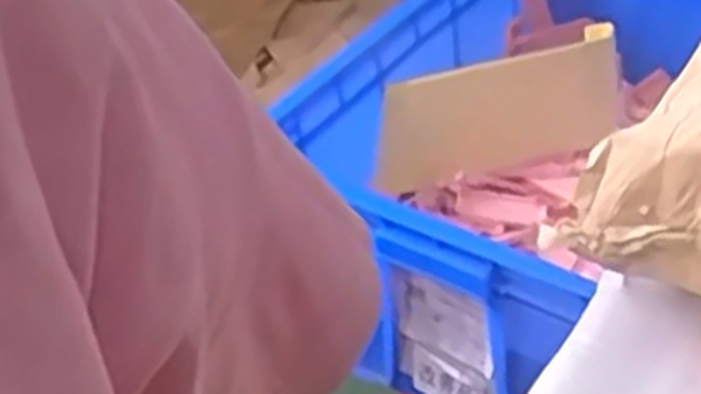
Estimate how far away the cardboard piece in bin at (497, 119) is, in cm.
114.7
